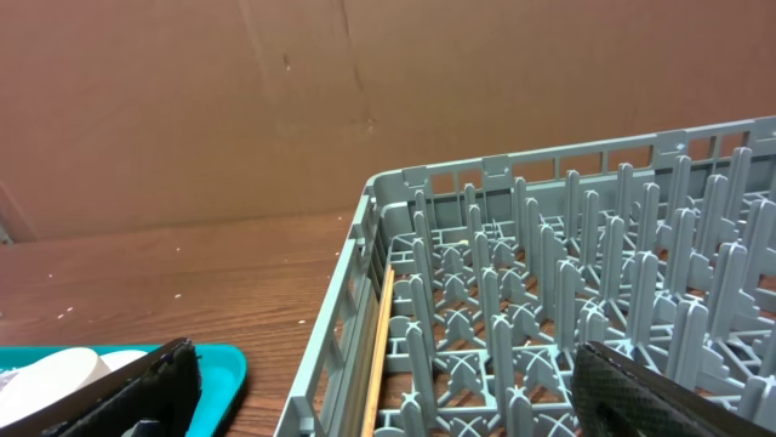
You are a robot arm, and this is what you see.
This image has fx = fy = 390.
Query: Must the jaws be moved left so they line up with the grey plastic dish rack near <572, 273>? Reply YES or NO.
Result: NO
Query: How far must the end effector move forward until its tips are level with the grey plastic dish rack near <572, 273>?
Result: About 17.3 cm
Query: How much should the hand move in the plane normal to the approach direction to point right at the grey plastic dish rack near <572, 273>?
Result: Right by 13.7 cm / down by 8.6 cm
